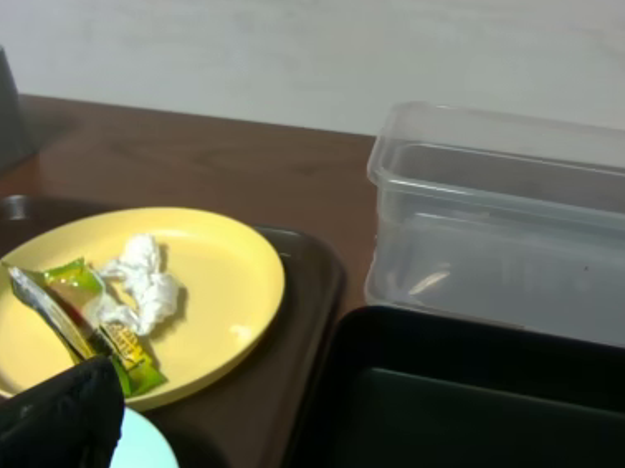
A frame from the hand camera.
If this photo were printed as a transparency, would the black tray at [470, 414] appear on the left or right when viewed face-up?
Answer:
right
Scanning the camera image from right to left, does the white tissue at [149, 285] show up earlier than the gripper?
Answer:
no
